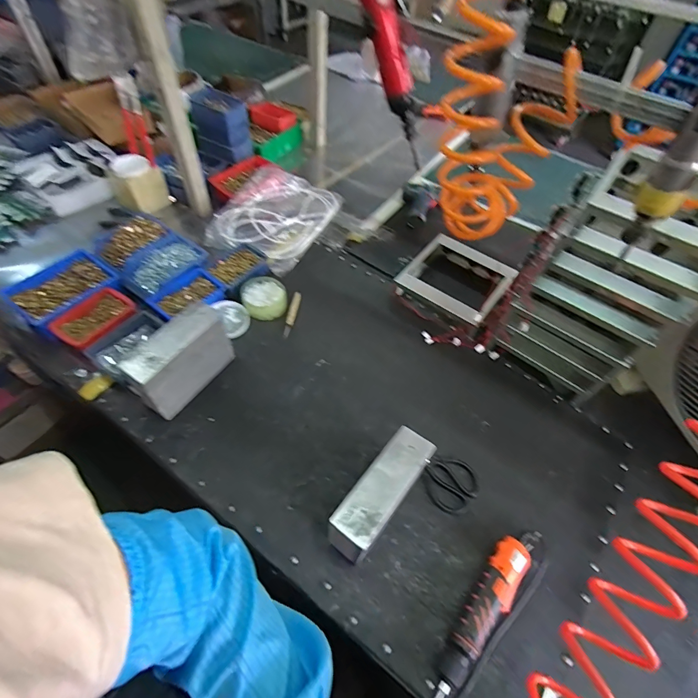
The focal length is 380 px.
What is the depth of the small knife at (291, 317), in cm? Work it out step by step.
Edges: (298, 291), (285, 337)
Real span across the line of sight ≈ 11.4 cm
Apparent span = √((298 - 285)² + (337 - 291)²) = 48 px
Depth = focal length × real span / apparent span = 380 × 11.4 / 48 = 90.2 cm
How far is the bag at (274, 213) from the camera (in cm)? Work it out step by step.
Edges: (205, 244), (341, 199)
Real span across the line of sight ≈ 40.9 cm
Apparent span = √((341 - 205)² + (244 - 199)²) = 143 px
Depth = focal length × real span / apparent span = 380 × 40.9 / 143 = 108.7 cm
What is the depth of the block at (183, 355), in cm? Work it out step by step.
Edges: (136, 393), (222, 321)
Real span across the line of sight ≈ 21.9 cm
Apparent span = √((222 - 136)² + (393 - 321)²) = 112 px
Depth = focal length × real span / apparent span = 380 × 21.9 / 112 = 74.3 cm
